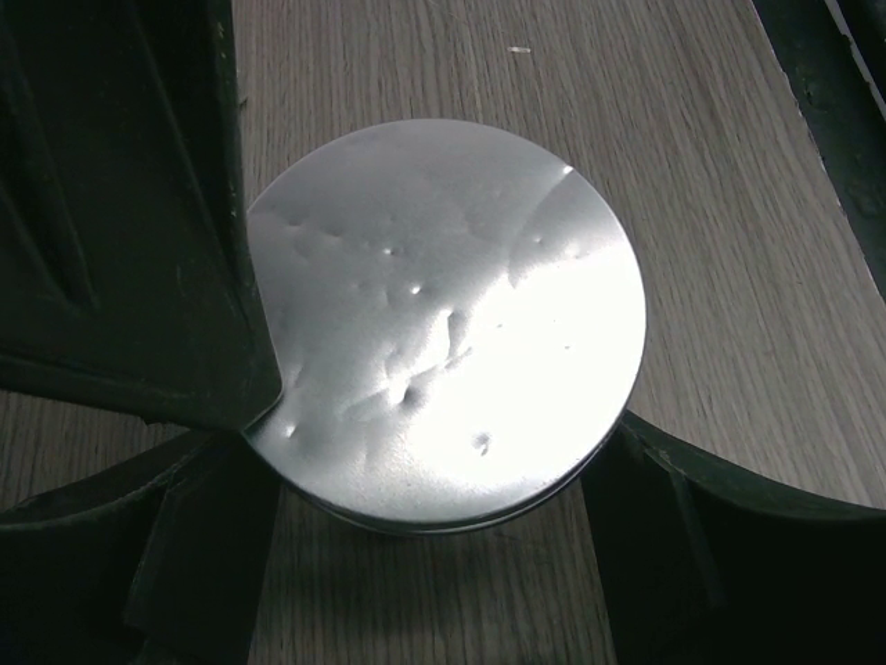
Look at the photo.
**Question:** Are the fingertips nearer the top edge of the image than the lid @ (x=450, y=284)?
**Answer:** no

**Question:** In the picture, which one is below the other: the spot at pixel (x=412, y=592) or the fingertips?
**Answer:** the spot at pixel (x=412, y=592)

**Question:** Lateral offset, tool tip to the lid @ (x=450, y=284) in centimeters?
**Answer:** right by 0.4 cm

